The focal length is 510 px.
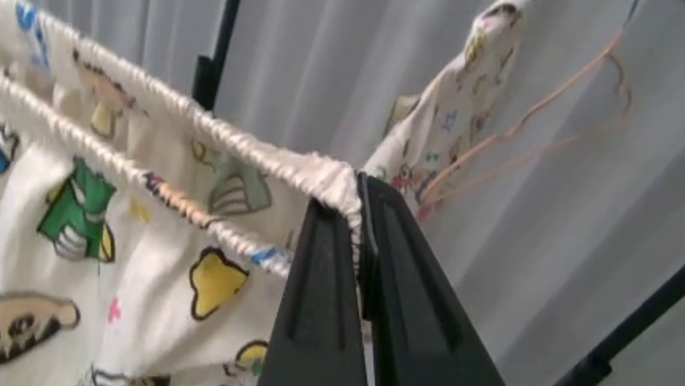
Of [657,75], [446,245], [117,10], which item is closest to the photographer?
[657,75]

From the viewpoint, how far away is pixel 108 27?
192.0 cm

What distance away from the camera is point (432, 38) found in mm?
1229

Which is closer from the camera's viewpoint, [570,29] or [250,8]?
[570,29]

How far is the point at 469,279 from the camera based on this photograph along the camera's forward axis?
1.33 meters

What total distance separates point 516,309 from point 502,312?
4.2cm

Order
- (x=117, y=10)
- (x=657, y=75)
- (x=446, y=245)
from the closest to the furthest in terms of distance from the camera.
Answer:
(x=657, y=75)
(x=446, y=245)
(x=117, y=10)

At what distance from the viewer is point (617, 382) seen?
118.1cm

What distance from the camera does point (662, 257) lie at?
1.06 m

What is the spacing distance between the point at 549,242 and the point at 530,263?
7.0cm

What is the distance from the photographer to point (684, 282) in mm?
532

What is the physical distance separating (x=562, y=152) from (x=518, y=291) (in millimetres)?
358

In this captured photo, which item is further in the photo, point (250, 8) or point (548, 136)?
point (250, 8)

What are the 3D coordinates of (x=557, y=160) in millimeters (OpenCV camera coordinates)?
(457, -70, 1124)

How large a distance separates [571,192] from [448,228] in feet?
1.04

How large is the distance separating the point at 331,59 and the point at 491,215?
0.59 meters

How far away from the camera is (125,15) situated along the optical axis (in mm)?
1834

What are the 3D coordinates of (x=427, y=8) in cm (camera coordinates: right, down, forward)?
(19.6, -42.9, 121.1)

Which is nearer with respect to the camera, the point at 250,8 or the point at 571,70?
the point at 571,70

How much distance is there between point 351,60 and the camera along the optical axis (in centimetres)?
137.9

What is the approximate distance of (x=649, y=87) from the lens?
98.9 cm

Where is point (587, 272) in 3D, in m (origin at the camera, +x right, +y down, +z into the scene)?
(0.537, 0.176, 1.151)

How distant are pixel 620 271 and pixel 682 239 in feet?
0.44
